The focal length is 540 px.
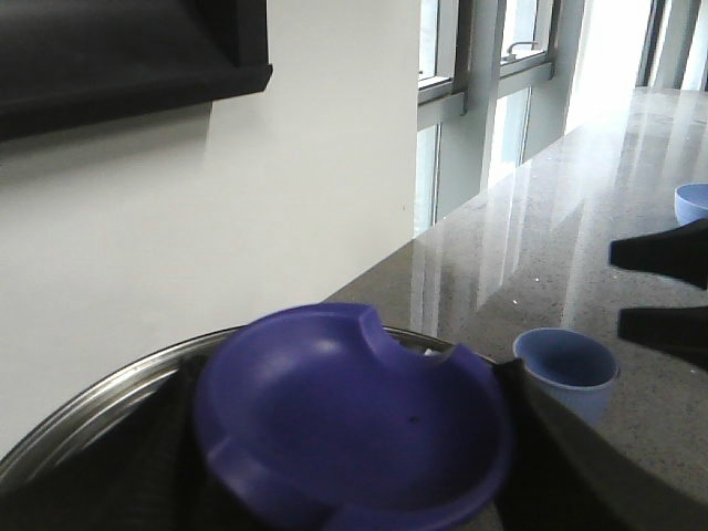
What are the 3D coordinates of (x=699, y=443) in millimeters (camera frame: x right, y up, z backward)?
(319, -184, -508)

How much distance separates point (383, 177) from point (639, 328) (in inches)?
19.74

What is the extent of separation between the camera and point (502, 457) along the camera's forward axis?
8.9 cm

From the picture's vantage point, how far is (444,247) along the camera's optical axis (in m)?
0.887

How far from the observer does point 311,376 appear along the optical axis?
0.107 metres

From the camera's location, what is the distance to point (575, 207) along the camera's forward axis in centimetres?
103.2

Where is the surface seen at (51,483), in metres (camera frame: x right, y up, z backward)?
(-0.038, -0.030, -0.069)

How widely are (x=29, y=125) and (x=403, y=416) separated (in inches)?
12.31

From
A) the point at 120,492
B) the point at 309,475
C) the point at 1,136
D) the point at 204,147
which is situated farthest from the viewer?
the point at 204,147

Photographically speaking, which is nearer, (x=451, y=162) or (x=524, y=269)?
(x=524, y=269)

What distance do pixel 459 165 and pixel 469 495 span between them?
1.749 meters

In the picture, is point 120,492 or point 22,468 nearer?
point 120,492

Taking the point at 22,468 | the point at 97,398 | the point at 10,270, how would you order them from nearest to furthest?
1. the point at 22,468
2. the point at 97,398
3. the point at 10,270

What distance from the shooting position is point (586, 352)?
0.478 m

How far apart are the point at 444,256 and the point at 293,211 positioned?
0.304 m

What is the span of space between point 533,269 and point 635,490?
2.560ft

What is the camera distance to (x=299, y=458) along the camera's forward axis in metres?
0.093

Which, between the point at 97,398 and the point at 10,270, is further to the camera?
the point at 10,270

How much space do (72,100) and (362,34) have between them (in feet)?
1.352

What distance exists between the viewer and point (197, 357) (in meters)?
0.105

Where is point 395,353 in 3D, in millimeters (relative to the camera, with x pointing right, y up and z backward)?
(8, -22, -111)

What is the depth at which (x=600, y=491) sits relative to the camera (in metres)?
0.071

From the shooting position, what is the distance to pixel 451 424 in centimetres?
9.8
